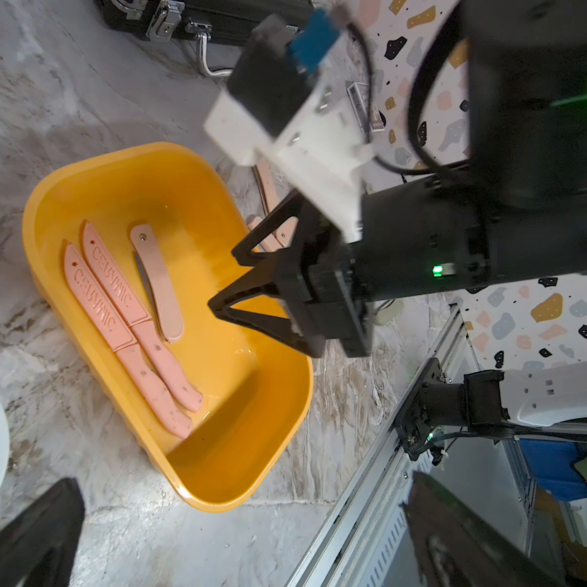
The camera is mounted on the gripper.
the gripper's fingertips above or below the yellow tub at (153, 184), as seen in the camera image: below
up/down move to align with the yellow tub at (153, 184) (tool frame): up 47 mm
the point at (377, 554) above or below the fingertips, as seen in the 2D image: below
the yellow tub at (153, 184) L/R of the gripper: left
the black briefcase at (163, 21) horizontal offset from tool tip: left 76 mm
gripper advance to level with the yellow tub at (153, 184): 232 mm
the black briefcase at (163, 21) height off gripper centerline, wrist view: up 172 mm
